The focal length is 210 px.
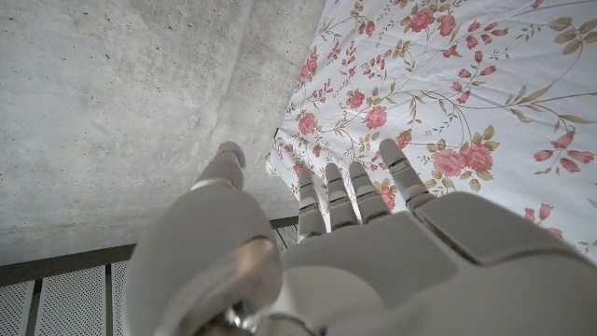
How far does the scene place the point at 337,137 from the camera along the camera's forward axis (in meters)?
0.660

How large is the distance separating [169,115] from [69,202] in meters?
0.456

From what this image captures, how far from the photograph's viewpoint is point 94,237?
870 millimetres

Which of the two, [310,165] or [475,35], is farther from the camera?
[310,165]

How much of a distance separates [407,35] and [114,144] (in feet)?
3.169

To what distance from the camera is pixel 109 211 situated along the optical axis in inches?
33.19

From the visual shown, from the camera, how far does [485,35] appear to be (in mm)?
413

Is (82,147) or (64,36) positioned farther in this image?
(82,147)

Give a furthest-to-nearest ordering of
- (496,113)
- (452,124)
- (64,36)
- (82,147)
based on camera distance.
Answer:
(82,147) > (64,36) > (452,124) > (496,113)

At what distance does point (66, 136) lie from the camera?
638 millimetres

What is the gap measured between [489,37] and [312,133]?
48.3cm

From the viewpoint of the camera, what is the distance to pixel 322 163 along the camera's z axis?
688 mm

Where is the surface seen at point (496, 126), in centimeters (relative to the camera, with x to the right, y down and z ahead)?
(37.6, -8.8, 39.1)

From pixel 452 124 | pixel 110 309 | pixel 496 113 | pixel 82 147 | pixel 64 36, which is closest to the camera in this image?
pixel 496 113

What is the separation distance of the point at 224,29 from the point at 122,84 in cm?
35.7

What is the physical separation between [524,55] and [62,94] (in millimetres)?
1091

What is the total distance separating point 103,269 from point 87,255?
89 millimetres

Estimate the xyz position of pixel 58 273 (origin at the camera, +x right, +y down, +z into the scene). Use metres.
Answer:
(-0.915, 0.336, 0.787)

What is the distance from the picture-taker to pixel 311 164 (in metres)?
0.731

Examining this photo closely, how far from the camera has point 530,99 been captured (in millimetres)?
363

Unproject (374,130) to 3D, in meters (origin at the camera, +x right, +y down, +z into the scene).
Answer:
(0.211, -0.119, 0.571)

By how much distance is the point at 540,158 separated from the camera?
0.349 m

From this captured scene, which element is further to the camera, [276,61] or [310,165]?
[276,61]
